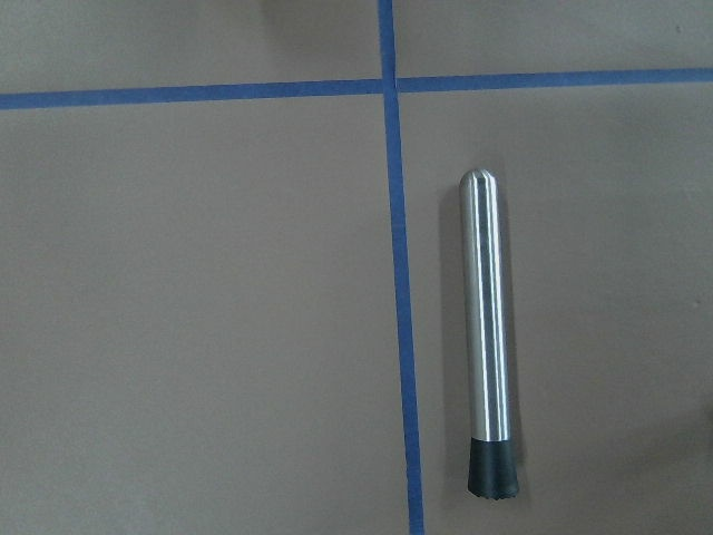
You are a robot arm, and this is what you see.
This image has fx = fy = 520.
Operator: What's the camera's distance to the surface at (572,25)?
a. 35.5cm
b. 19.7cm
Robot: a. 35.5cm
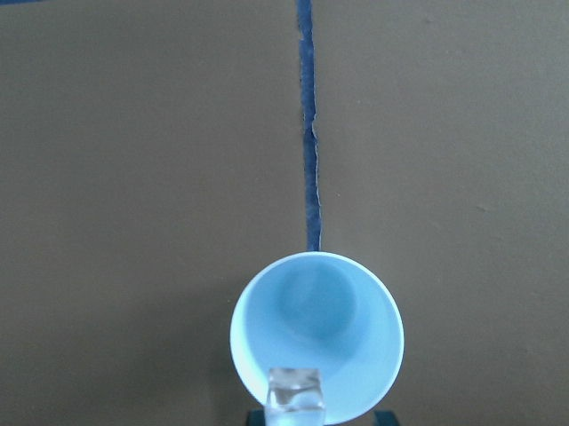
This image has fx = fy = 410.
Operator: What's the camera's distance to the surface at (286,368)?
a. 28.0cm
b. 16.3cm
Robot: b. 16.3cm
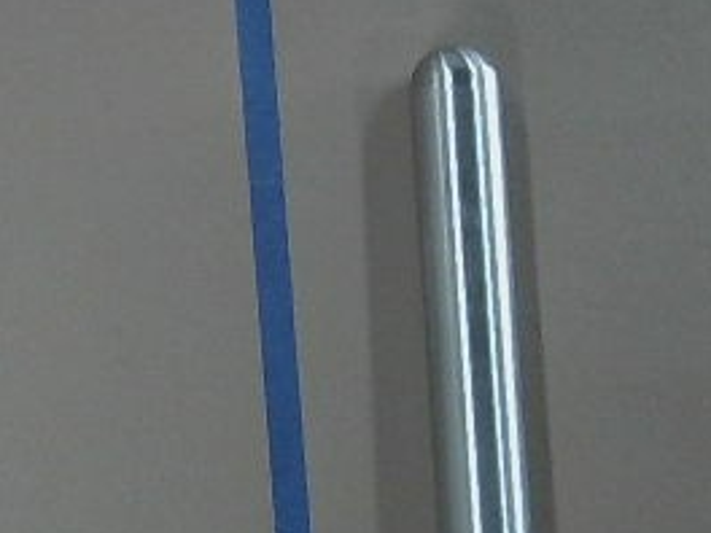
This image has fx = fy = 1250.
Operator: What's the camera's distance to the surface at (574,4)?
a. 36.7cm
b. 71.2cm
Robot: a. 36.7cm
